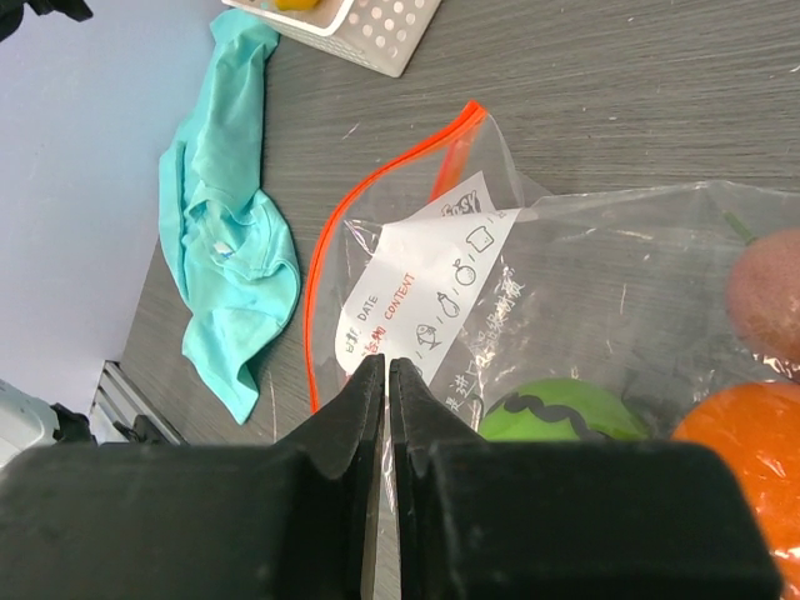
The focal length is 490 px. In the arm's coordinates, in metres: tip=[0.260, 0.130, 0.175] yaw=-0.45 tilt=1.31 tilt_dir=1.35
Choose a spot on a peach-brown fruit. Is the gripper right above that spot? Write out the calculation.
Peach-brown fruit: at (765, 278)
Going straight down, the gripper lands at: (527, 399)
Gap right in the image ≈ 0.092 m
Gap up in the image ≈ 0.038 m
Image right, in the arm's axes = (cos(yaw), sin(yaw)) = (cos(-0.45), sin(-0.45)) = (0.900, -0.435)
Image up, in the arm's axes = (-sin(yaw), cos(yaw)) = (0.435, 0.900)
Move = gap right × image right + gap up × image up = 0.092 × (0.900, -0.435) + 0.038 × (0.435, 0.900) = (0.099, -0.006) m
Goal = tip + move = (0.260, 0.130) + (0.099, -0.006) = (0.359, 0.124) m
Length of the move = √(0.099² + (-0.006)²) = 0.099 m
Lined up (within 0.02 m)? 0.099 ≥ 0.02, so no
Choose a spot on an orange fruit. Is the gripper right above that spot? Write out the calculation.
Orange fruit: at (748, 421)
Going straight down, the gripper lands at: (527, 399)
Gap right in the image ≈ 0.076 m
Gap up in the image ≈ -0.014 m
Image right, in the arm's axes = (cos(yaw), sin(yaw)) = (cos(-0.45), sin(-0.45)) = (0.900, -0.435)
Image up, in the arm's axes = (-sin(yaw), cos(yaw)) = (0.435, 0.900)
Move = gap right × image right + gap up × image up = 0.076 × (0.900, -0.435) + (-0.014) × (0.435, 0.900) = (0.062, -0.046) m
Goal = tip + move = (0.260, 0.130) + (0.062, -0.046) = (0.322, 0.084) m
Length of the move = √(0.062² + (-0.046)²) = 0.077 m
Lined up (within 0.02 m)? 0.077 ≥ 0.02, so no
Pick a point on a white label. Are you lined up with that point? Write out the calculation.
White label: at (406, 309)
Going straight down, the gripper lands at: (527, 399)
Gap right in the image ≈ -0.033 m
Gap up in the image ≈ 0.039 m
Image right, in the arm's axes = (cos(yaw), sin(yaw)) = (cos(-0.45), sin(-0.45)) = (0.900, -0.435)
Image up, in the arm's axes = (-sin(yaw), cos(yaw)) = (0.435, 0.900)
Move = gap right × image right + gap up × image up = -0.033 × (0.900, -0.435) + 0.039 × (0.435, 0.900) = (-0.013, 0.049) m
Goal = tip + move = (0.260, 0.130) + (-0.013, 0.049) = (0.247, 0.179) m
Length of the move = √((-0.013)² + 0.049²) = 0.051 m
Lined up (within 0.02 m)? 0.051 ≥ 0.02, so no
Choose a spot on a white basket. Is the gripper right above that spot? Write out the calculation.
White basket: at (376, 34)
Going straight down, the gripper lands at: (527, 399)
Gap right in the image ≈ -0.108 m
Gap up in the image ≈ 0.310 m
Image right, in the arm's axes = (cos(yaw), sin(yaw)) = (cos(-0.45), sin(-0.45)) = (0.900, -0.435)
Image up, in the arm's axes = (-sin(yaw), cos(yaw)) = (0.435, 0.900)
Move = gap right × image right + gap up × image up = -0.108 × (0.900, -0.435) + 0.310 × (0.435, 0.900) = (0.038, 0.326) m
Goal = tip + move = (0.260, 0.130) + (0.038, 0.326) = (0.298, 0.456) m
Length of the move = √(0.038² + 0.326²) = 0.328 m
Lined up (within 0.02 m)? 0.328 ≥ 0.02, so no
